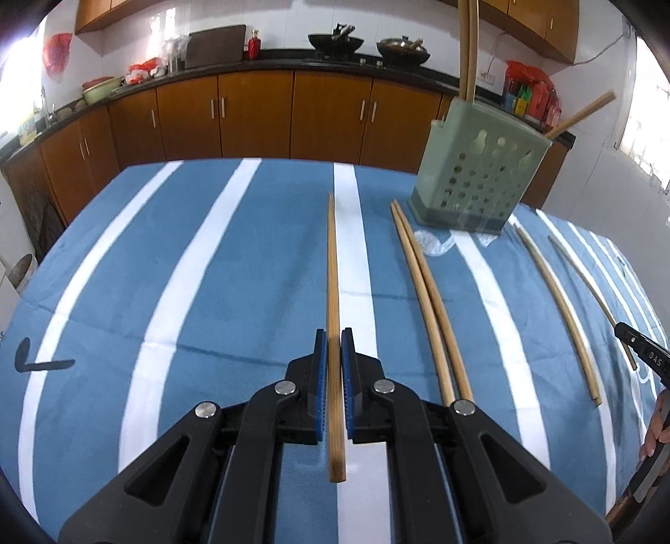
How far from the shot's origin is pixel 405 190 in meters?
0.310

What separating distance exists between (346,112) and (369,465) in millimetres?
1322

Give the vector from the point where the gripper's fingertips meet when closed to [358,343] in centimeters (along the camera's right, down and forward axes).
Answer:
(1.6, 1.1, 3.1)

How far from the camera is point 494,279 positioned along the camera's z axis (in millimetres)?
219

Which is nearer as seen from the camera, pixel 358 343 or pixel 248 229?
pixel 358 343

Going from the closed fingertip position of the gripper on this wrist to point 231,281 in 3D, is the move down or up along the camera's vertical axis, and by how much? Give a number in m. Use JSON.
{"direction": "up", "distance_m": 0.027}

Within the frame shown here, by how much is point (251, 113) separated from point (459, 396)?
4.398ft

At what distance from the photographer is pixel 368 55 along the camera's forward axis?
46.59 inches

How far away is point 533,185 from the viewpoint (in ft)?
4.483

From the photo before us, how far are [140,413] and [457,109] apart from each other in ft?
1.051

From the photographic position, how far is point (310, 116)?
110.0 cm

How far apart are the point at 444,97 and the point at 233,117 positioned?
3.513 feet

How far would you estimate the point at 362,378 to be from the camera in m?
0.087

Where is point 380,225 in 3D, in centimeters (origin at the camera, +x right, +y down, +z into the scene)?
(4.7, -4.6, 25.1)

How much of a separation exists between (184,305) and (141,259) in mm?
77

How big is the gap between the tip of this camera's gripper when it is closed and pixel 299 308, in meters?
0.050

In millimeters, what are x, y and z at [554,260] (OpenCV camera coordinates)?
(310, -15, 265)

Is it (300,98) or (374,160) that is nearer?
(300,98)

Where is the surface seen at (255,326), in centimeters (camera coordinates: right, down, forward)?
(-5.1, 3.6, 16.0)

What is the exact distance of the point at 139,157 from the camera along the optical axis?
1097 mm

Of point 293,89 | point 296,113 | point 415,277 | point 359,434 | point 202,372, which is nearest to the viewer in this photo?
point 359,434

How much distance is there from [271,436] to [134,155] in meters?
1.722

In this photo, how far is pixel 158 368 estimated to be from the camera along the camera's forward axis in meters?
0.126

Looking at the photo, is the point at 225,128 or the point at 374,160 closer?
the point at 225,128

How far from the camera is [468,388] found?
0.454 ft

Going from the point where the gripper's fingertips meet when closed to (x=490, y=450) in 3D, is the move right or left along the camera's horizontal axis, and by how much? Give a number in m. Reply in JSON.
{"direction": "right", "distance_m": 0.044}

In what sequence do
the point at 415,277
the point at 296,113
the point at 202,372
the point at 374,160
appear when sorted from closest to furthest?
1. the point at 202,372
2. the point at 415,277
3. the point at 296,113
4. the point at 374,160
